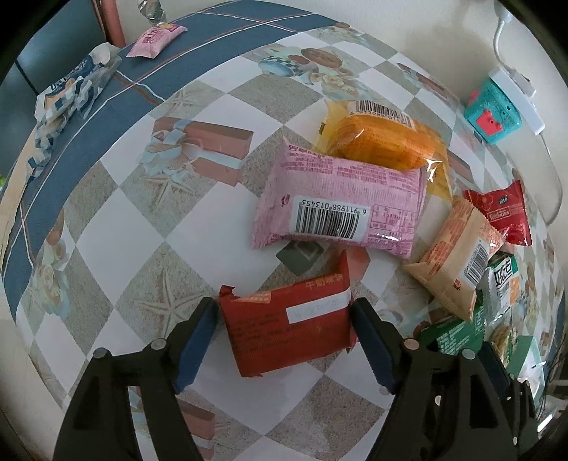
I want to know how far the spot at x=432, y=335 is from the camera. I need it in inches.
~4in
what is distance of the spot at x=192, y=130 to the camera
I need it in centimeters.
~15cm
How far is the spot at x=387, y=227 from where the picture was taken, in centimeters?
~11cm
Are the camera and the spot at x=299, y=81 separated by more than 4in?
yep
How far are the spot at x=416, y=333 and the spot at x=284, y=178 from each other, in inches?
~5in
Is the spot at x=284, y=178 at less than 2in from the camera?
nope
